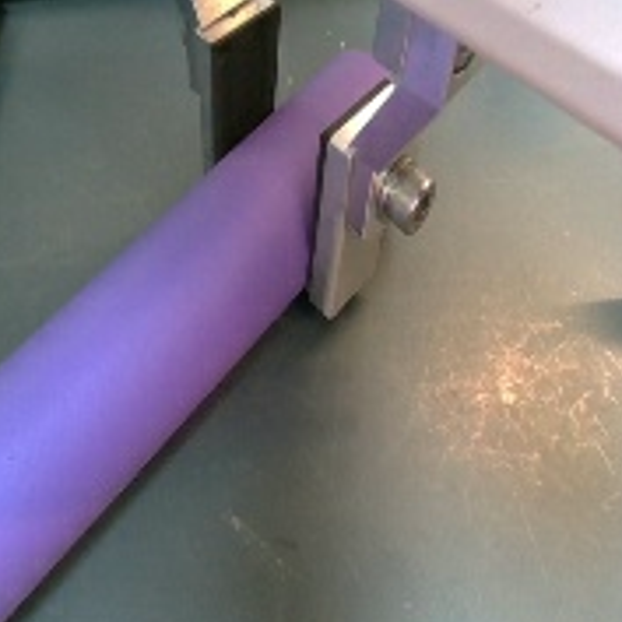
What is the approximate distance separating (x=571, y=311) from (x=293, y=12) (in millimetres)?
129

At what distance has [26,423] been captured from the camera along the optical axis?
10.9cm

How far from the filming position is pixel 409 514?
0.412ft

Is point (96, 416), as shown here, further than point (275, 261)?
No

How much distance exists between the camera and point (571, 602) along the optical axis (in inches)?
4.67

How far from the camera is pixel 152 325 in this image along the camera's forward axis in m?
0.124

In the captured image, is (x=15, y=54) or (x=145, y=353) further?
(x=15, y=54)

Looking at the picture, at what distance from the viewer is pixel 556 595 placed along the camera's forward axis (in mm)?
119

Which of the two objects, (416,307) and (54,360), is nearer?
(54,360)

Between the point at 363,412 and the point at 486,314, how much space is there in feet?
0.134

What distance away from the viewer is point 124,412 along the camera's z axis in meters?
0.119

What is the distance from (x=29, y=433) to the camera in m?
0.109

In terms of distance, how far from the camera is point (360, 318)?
0.149 m

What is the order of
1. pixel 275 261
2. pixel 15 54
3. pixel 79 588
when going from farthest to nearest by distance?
pixel 15 54 > pixel 275 261 > pixel 79 588

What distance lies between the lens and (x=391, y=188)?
0.413ft

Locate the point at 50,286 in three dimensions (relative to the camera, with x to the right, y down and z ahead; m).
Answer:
(-0.074, -0.005, 0.150)

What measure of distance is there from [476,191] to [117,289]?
10.8 cm

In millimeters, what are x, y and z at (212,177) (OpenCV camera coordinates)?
(-26, -26, 143)

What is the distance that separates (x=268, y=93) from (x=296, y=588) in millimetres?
103

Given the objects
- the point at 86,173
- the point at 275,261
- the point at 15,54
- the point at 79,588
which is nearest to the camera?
the point at 79,588

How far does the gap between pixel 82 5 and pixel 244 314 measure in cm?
14.2

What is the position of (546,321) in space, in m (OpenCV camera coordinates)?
(0.061, 0.002, 0.151)

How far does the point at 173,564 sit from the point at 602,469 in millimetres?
99
